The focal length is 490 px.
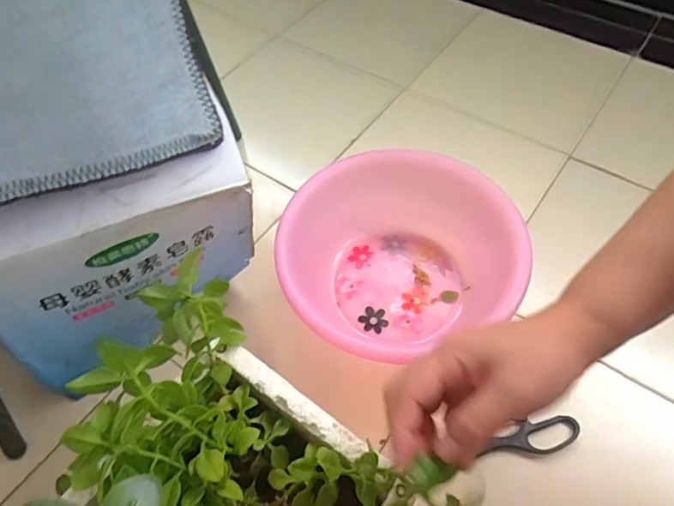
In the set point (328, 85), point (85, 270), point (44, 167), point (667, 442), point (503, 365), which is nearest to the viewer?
point (503, 365)

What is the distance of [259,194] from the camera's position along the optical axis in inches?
29.15

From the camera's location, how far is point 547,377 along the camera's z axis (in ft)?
0.860

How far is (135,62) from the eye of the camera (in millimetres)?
361

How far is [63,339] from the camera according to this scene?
0.493 metres

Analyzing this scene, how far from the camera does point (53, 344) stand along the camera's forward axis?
0.490 meters

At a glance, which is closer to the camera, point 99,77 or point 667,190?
point 667,190

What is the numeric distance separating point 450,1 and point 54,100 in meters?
1.001

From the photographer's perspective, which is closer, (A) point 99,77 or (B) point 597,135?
(A) point 99,77

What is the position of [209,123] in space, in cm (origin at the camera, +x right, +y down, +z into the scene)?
(-11.0, -11.2, 42.1)

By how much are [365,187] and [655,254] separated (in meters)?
0.413

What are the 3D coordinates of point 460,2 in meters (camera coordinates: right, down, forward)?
(0.272, -0.555, 1.078)

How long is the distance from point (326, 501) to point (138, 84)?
0.325 meters

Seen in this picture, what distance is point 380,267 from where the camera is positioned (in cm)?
66.8

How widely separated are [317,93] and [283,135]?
0.139 meters

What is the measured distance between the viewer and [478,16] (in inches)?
39.87

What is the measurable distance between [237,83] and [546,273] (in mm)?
694

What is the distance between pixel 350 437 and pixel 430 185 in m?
0.376

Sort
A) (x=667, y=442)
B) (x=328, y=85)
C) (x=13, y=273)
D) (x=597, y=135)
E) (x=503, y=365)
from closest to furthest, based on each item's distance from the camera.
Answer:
(x=503, y=365)
(x=13, y=273)
(x=667, y=442)
(x=597, y=135)
(x=328, y=85)

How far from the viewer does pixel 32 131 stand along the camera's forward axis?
324mm

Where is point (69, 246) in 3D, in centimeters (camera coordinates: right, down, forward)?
(-21.6, -0.5, 39.4)

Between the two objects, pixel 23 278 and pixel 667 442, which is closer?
pixel 23 278

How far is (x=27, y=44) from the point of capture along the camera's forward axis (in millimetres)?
307
